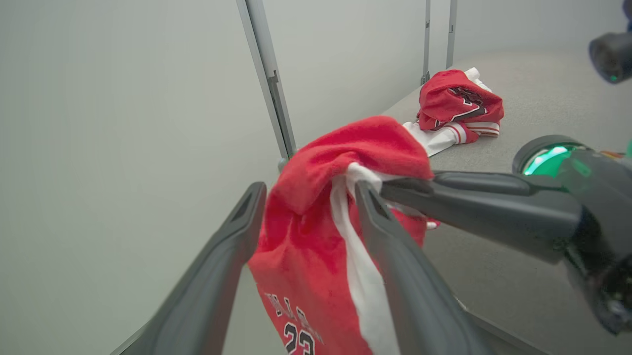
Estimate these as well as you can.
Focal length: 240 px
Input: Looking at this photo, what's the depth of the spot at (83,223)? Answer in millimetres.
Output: 439
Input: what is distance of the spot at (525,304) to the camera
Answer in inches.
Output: 12.9
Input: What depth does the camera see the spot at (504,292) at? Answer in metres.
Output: 0.342
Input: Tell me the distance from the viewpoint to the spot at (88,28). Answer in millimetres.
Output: 383
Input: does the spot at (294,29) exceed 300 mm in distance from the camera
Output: Yes
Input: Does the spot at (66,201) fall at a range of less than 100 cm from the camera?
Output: Yes
